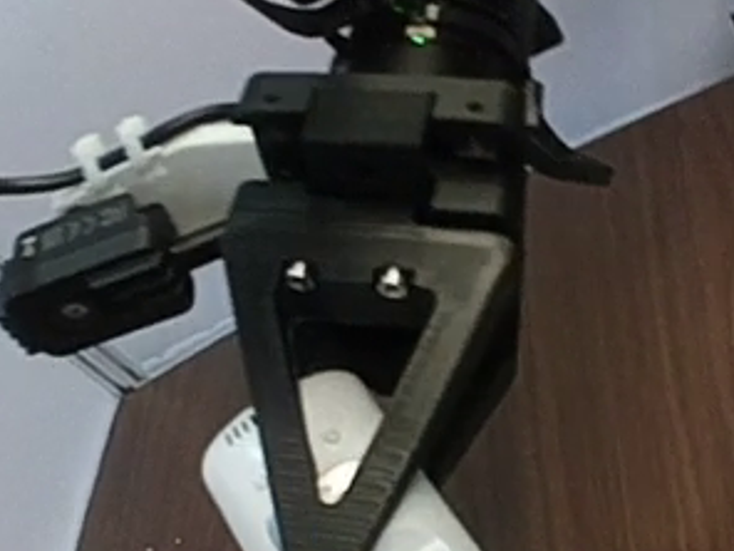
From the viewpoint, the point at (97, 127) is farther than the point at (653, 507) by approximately three hundred fifty millimetres.
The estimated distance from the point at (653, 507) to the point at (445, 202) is two hundred fifty-five millimetres.
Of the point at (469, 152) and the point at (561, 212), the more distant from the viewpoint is the point at (561, 212).
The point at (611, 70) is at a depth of six hundred seventeen millimetres.
